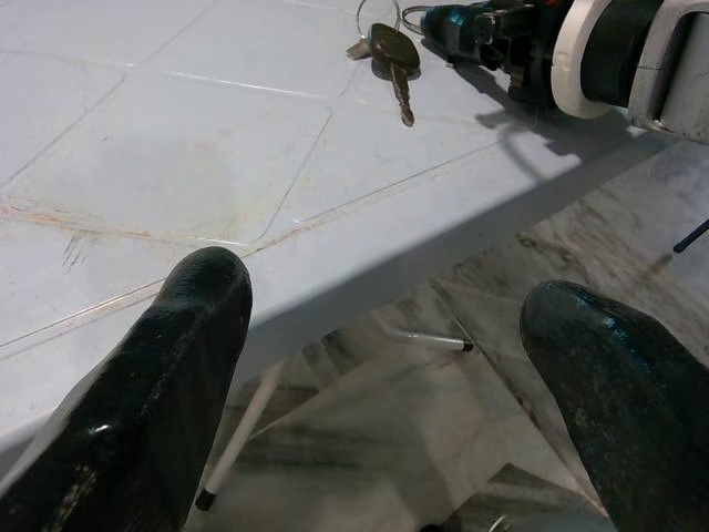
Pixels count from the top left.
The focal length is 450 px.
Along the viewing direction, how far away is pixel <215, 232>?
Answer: 18.0 centimeters.
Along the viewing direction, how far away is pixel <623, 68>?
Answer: 19.3 centimeters.
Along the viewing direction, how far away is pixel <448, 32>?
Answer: 26.5 centimeters.
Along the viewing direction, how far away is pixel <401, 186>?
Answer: 20.6 centimeters.
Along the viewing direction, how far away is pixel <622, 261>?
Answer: 118.0 centimeters.
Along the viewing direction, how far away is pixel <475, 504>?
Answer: 81.9 centimeters.
